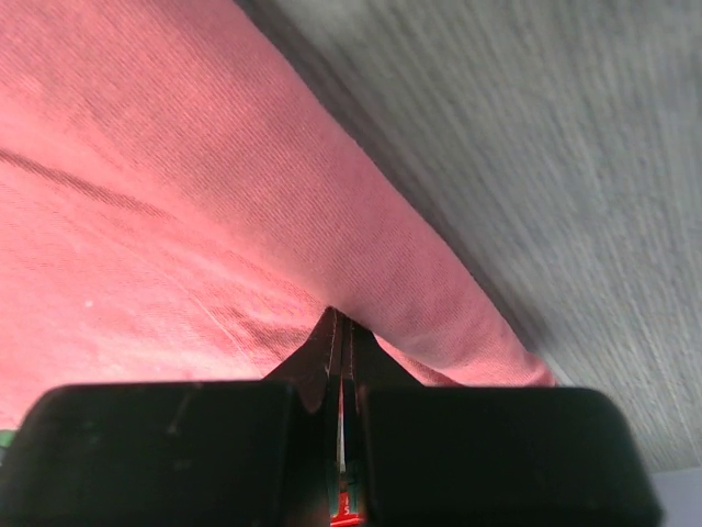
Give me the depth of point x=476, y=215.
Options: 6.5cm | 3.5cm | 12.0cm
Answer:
12.0cm
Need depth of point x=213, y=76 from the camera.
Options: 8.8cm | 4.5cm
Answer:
8.8cm
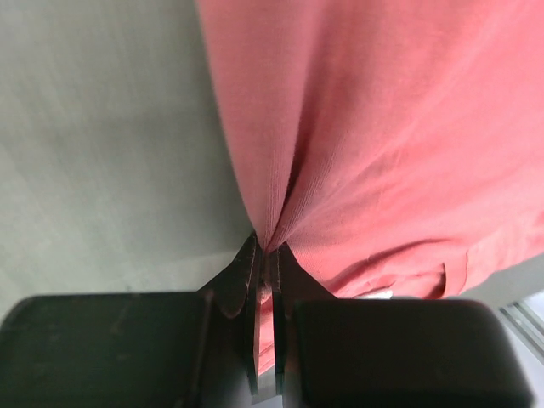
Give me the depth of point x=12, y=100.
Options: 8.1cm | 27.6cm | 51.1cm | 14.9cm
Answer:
8.1cm
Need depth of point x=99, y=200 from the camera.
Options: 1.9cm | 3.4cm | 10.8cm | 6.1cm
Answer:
10.8cm
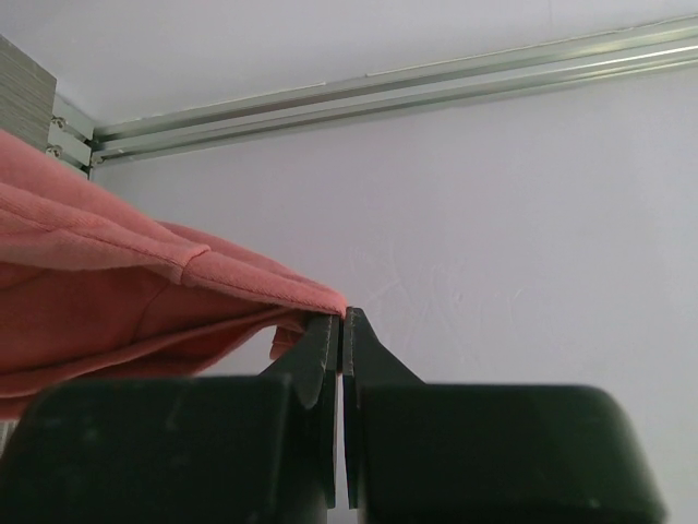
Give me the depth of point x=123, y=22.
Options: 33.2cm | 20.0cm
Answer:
33.2cm
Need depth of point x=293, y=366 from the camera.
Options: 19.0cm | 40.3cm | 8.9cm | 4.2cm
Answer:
8.9cm
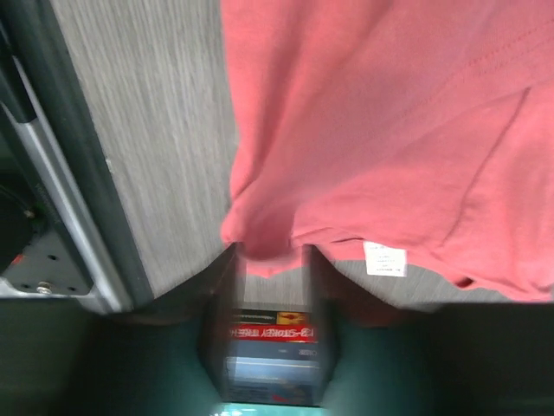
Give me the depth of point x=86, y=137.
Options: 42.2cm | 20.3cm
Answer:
20.3cm
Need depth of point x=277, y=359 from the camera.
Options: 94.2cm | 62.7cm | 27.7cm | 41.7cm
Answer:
27.7cm
